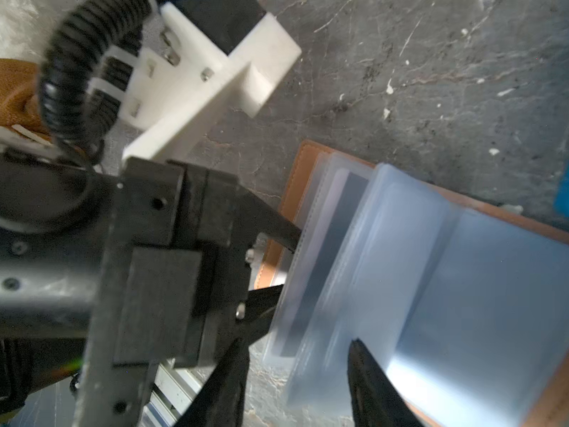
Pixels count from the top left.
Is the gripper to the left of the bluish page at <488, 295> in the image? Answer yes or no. Yes.
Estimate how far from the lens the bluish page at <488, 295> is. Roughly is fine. 110mm.
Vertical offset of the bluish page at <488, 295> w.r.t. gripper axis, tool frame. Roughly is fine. Up: 7mm.
